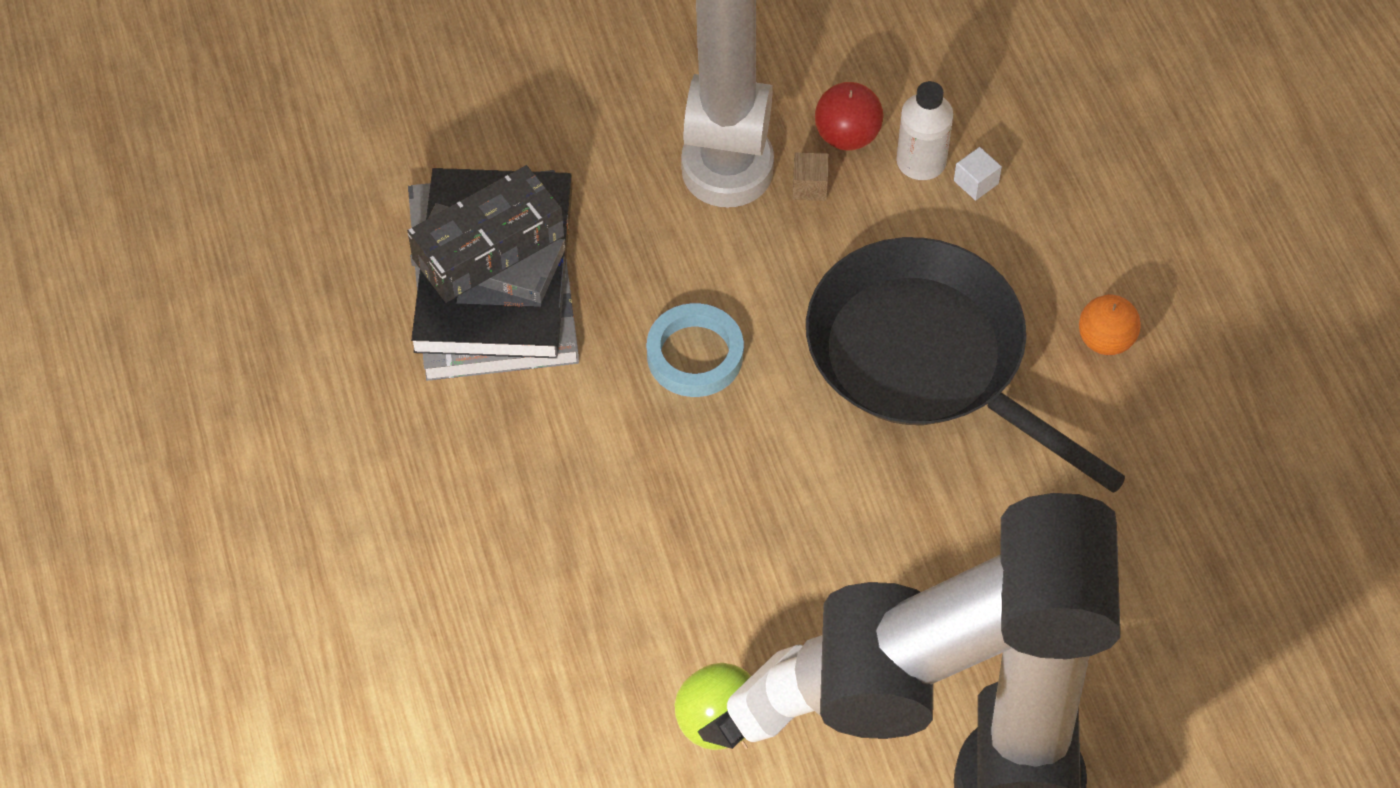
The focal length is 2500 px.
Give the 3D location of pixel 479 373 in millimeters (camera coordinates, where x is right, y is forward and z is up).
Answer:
(-241, 2734, 22)

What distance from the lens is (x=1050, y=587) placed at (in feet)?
6.675

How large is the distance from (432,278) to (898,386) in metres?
0.519

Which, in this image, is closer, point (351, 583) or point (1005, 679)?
point (1005, 679)

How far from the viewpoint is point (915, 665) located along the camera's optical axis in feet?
7.029

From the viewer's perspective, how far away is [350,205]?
285.0 cm

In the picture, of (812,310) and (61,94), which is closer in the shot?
(812,310)

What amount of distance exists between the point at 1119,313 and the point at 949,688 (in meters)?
0.464

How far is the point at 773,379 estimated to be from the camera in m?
2.731

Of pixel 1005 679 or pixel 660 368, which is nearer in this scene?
pixel 1005 679

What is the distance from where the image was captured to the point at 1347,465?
2.675 metres

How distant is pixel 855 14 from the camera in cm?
299.3

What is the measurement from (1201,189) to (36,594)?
1365 millimetres

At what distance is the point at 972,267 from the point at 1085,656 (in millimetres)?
759

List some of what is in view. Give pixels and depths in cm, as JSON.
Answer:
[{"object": "cube", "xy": [977, 173], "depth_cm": 282.8}, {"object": "pan", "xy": [928, 340], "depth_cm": 275.2}]

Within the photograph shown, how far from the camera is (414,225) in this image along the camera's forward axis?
280.5cm

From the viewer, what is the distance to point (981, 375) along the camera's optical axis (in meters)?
2.728

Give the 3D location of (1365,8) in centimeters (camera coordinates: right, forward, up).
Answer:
(79.9, 299.7, 46.3)
